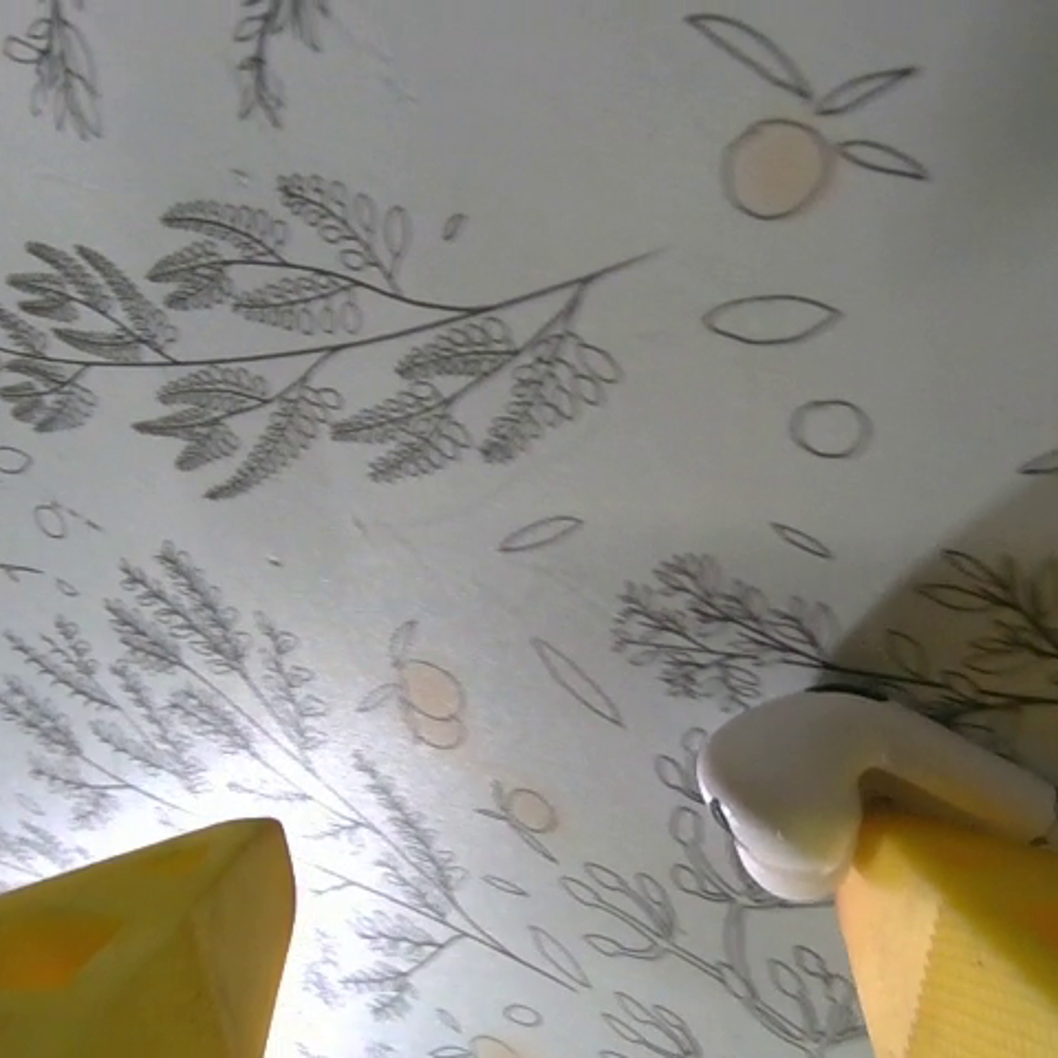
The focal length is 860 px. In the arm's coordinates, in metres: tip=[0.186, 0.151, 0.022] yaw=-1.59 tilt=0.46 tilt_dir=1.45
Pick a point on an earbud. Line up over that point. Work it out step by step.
Earbud: pixel (792, 770)
Where the gripper would land: (612, 783)
Gap right in the image ≈ 0.023 m
Gap up in the image ≈ 0.016 m
Image right, in the arm's axes = (cos(yaw), sin(yaw)) = (cos(-1.59), sin(-1.59)) = (-0.019, -1.000)
Image up, in the arm's axes = (-sin(yaw), cos(yaw)) = (1.000, -0.019)
Move = gap right · image right + gap up · image up = 0.023 · (-0.019, -1.000) + 0.016 · (1.000, -0.019) = (0.016, -0.023) m
Goal = tip + move = (0.186, 0.151) + (0.016, -0.023) = (0.202, 0.128) m
Distance to move = √(0.016² + (-0.023)²) = 0.028 m
Lined up before the move (within 0.02 m)? 0.028 ≥ 0.02, so no
